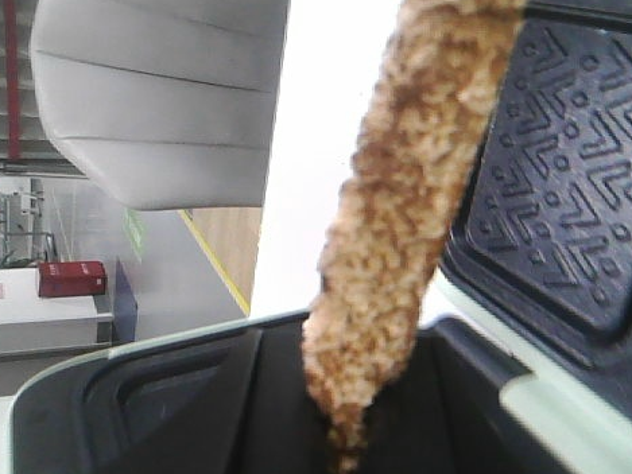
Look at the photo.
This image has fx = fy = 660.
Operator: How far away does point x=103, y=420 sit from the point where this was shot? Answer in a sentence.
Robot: Along the camera's viewing axis, point x=103, y=420 is 249 millimeters out.
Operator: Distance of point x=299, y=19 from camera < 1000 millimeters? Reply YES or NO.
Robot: YES.
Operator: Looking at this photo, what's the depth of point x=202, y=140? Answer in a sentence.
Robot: The estimated depth of point x=202, y=140 from the camera is 1330 millimeters.
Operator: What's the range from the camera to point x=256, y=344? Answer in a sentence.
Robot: The camera sees point x=256, y=344 at a depth of 107 millimeters.
